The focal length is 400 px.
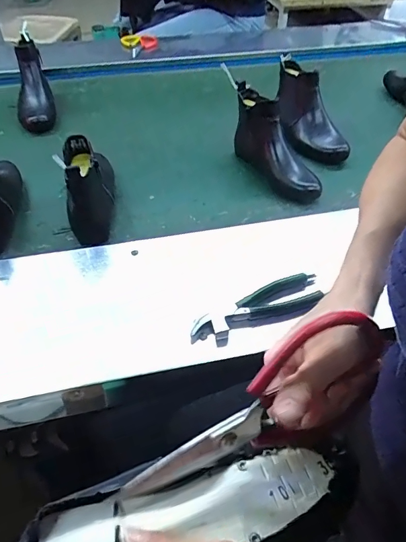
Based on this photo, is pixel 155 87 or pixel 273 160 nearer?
pixel 273 160

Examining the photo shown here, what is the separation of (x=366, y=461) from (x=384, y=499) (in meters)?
0.03

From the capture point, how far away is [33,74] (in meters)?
0.88

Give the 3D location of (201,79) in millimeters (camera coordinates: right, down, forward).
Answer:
(-3, -545, 1140)

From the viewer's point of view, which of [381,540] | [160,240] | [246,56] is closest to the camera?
[381,540]

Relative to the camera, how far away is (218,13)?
4.439ft

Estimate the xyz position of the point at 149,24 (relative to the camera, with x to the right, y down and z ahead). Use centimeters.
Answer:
(-17.9, -82.4, 133.8)

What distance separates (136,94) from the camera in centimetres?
105.6

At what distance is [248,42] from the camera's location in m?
1.38

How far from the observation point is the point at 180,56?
1226 millimetres

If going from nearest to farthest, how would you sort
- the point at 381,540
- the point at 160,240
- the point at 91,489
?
1. the point at 91,489
2. the point at 381,540
3. the point at 160,240

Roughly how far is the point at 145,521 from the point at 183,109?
3.354 feet

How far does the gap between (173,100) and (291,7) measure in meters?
1.05

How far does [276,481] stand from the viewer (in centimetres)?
27.4

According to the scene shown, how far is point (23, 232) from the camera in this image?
65.6cm

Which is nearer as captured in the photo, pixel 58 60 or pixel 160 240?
pixel 160 240

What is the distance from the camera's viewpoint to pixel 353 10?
71.39 inches

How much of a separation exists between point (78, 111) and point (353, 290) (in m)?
0.89

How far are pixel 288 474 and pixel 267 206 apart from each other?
20.40 inches

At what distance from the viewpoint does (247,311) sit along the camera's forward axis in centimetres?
50.9

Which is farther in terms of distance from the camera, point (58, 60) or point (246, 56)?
point (246, 56)

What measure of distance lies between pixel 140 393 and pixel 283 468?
220 millimetres

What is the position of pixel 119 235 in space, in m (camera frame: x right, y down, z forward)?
(-0.135, -0.057, 0.644)
